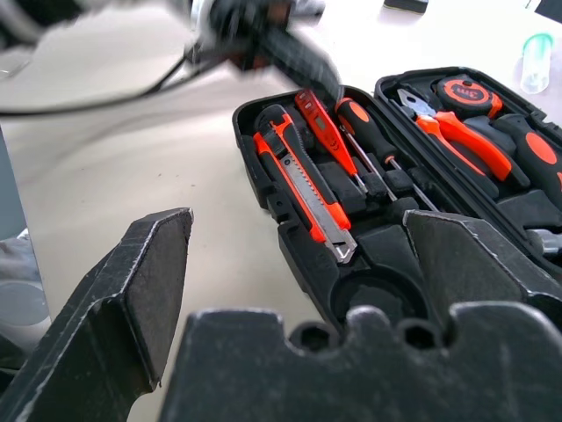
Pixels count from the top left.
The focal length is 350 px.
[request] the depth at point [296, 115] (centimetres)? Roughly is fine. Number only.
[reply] 30
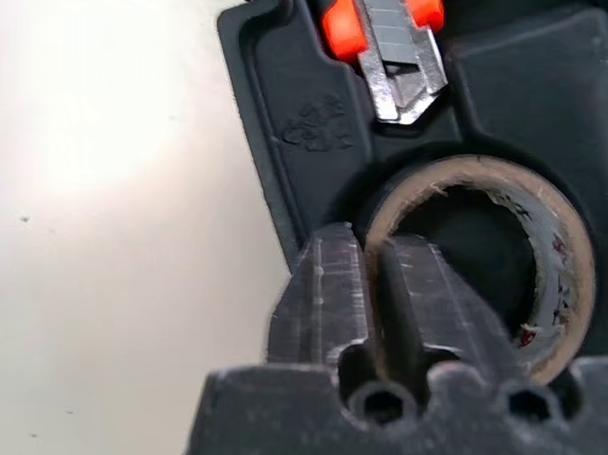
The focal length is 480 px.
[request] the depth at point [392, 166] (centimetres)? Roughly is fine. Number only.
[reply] 11
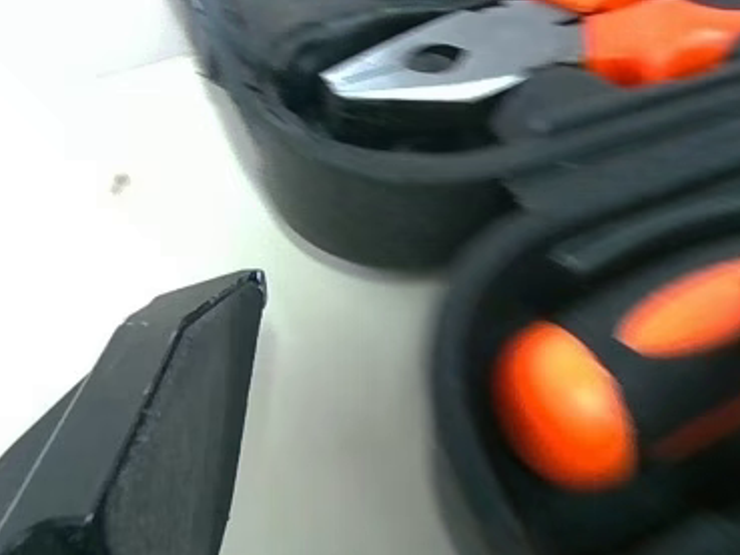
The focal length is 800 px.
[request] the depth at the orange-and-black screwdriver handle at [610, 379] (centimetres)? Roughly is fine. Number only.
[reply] 10
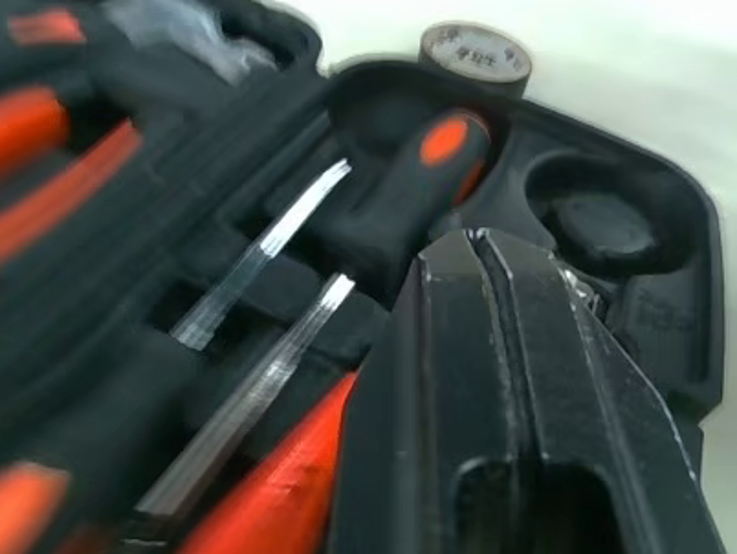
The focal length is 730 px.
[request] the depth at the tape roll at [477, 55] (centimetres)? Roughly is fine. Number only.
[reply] 28
